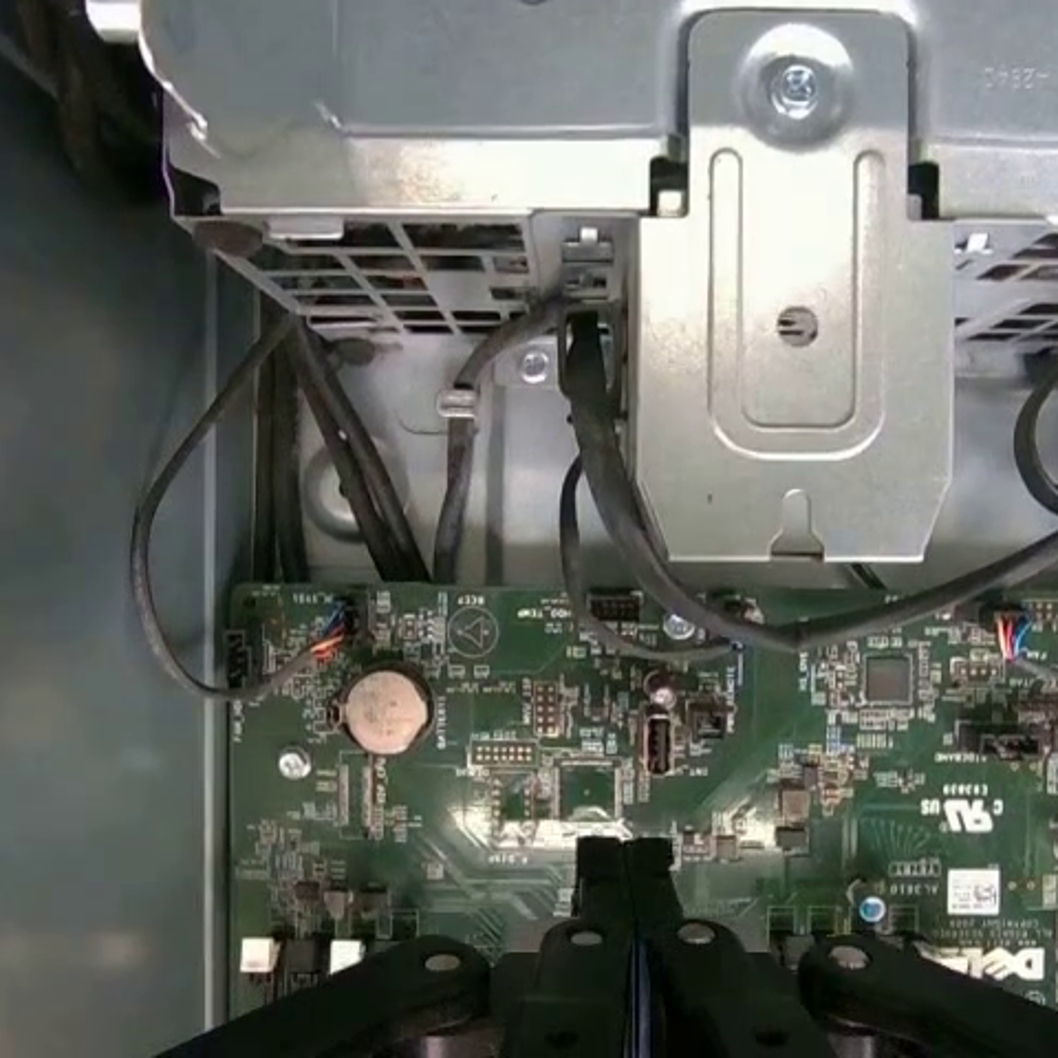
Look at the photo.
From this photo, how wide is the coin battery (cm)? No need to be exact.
2 centimeters
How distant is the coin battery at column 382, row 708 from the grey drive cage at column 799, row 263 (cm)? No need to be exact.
14 centimeters
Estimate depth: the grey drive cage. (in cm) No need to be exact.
13 centimeters
